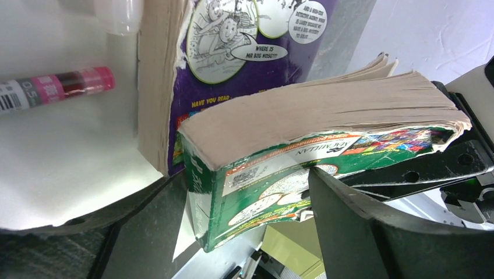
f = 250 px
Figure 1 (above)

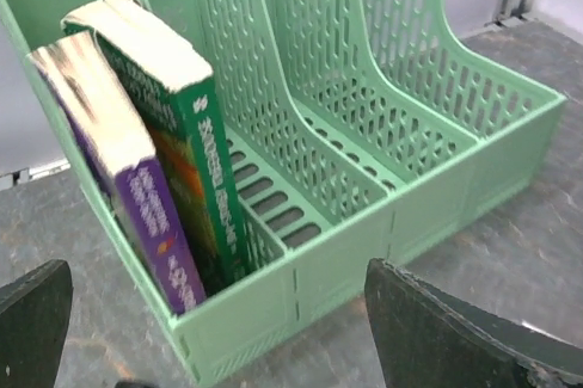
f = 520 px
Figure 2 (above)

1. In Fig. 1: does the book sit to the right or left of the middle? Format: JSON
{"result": "right"}
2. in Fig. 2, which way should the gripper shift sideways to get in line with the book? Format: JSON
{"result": "left"}
